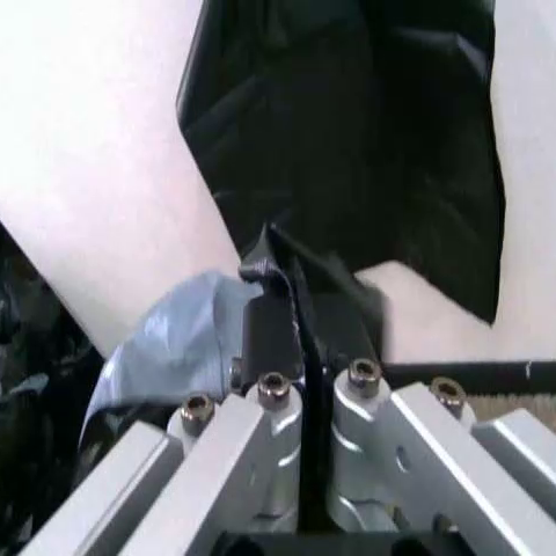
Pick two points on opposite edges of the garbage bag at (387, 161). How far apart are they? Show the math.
Actual size ≈ 25.7 cm
Opposite edges: (196, 161), (497, 161)
Size in the image = 497 − 196 = 301 px
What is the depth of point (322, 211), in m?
0.44
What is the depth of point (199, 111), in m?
0.34
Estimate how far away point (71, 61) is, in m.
0.43
